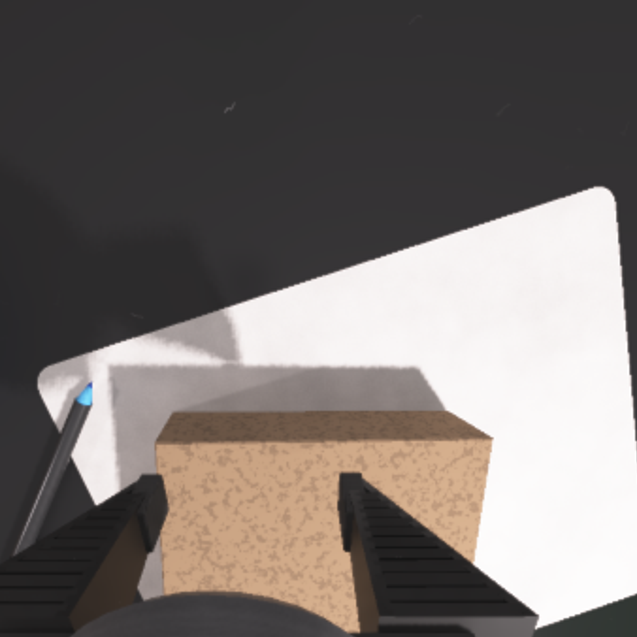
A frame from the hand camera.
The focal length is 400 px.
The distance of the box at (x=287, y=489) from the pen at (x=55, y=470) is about 119 mm.
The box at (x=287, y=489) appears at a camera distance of 167 mm.
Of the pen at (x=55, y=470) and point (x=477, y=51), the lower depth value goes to the pen at (x=55, y=470).
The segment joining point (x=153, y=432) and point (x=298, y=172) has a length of 147 mm.
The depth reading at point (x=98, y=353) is 191 mm.
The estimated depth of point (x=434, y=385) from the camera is 224 mm.
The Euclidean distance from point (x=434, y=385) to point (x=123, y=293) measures 167 mm.
